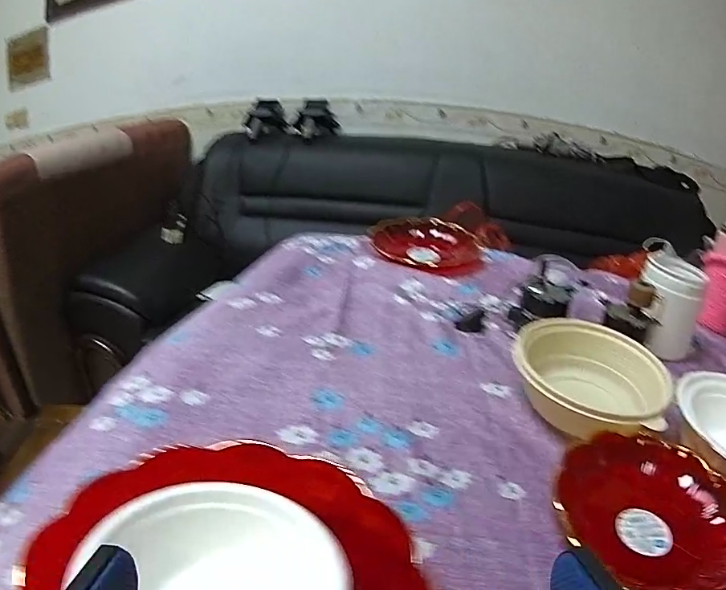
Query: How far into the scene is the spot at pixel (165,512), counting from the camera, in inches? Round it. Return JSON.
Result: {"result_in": 9}
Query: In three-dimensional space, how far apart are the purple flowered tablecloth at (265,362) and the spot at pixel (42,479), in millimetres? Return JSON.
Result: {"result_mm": 223}
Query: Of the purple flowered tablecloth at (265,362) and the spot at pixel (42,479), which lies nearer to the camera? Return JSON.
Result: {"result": "spot at pixel (42,479)"}
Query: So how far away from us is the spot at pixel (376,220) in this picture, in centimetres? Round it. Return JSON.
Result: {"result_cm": 159}
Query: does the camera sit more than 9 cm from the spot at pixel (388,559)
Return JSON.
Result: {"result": true}
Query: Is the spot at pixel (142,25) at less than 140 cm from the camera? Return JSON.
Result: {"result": false}
